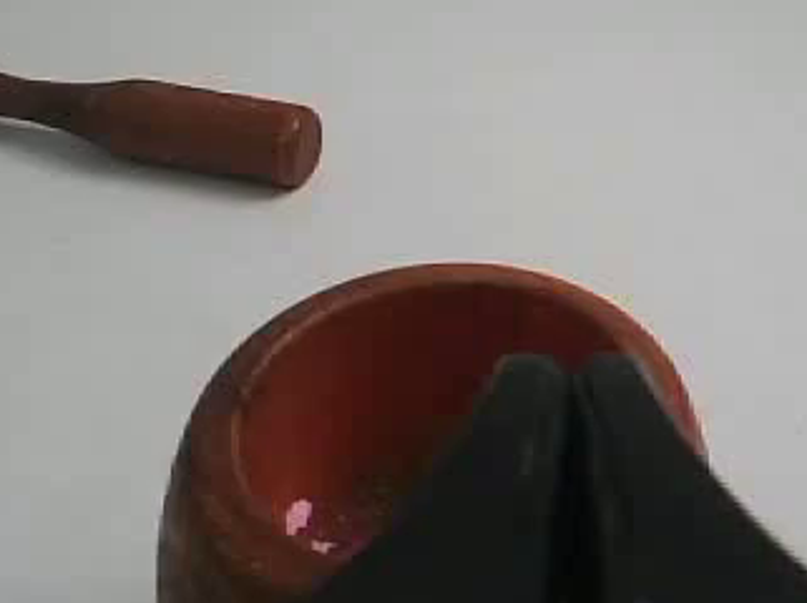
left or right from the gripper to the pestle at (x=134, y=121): Left.
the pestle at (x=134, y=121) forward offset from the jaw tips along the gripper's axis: 13.2 inches.
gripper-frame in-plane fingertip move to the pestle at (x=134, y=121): Left 5.9 inches, then down 2.8 inches.
